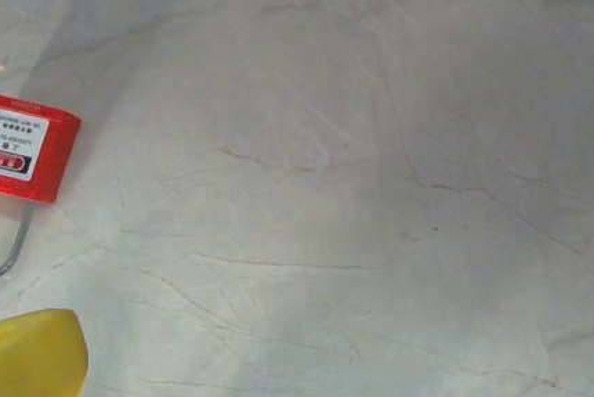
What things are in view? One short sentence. A red padlock with a label and part of a smooth yellow object are on a pale, veined surface.
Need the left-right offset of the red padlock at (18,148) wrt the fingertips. Best guess: 0.159 metres left.
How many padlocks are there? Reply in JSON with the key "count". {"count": 1}
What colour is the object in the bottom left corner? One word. Yellow
